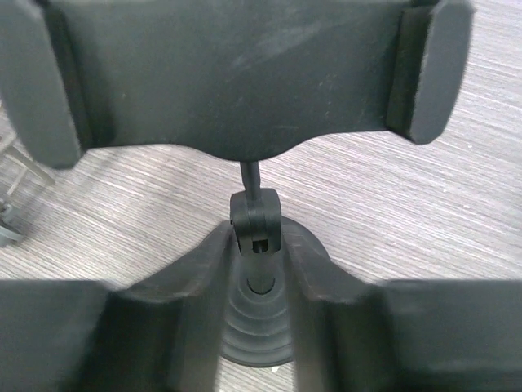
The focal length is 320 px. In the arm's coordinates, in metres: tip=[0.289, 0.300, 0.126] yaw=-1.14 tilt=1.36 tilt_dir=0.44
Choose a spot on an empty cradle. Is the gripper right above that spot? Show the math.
Empty cradle: pixel (237, 74)
Where the gripper would land: (256, 234)
Offset right in the picture ≈ 0.001 m
Offset up in the picture ≈ -0.004 m
Picture right, in the arm's axes = (cos(yaw), sin(yaw)) = (cos(-1.14), sin(-1.14)) = (0.418, -0.909)
Picture up, in the arm's axes = (-sin(yaw), cos(yaw)) = (0.909, 0.418)
Move = offset right × picture right + offset up × picture up = 0.001 × (0.418, -0.909) + (-0.004) × (0.909, 0.418) = (-0.003, -0.003) m
New position = tip + move = (0.289, 0.300) + (-0.003, -0.003) = (0.286, 0.297) m
Distance to move = √((-0.003)² + (-0.003)²) = 0.004 m
Lined up (within 0.02 m)? 0.004 < 0.02, so yes
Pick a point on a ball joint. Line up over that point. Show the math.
Ball joint: pixel (257, 224)
Where the gripper would land: (256, 234)
Offset right in the picture ≈ 0.002 m
Offset up in the picture ≈ -0.008 m, after correcting for the viewing angle (in raw pixels, the point is above the landing spot)
Picture right, in the arm's axes = (cos(yaw), sin(yaw)) = (cos(-1.14), sin(-1.14)) = (0.418, -0.909)
Picture up, in the arm's axes = (-sin(yaw), cos(yaw)) = (0.909, 0.418)
Move = offset right × picture right + offset up × picture up = 0.002 × (0.418, -0.909) + (-0.008) × (0.909, 0.418) = (-0.006, -0.005) m
New position = tip + move = (0.289, 0.300) + (-0.006, -0.005) = (0.283, 0.295) m
Distance to move = √((-0.006)² + (-0.005)²) = 0.008 m
Lined up before moving (within 0.02 m)? 0.008 < 0.02, so yes
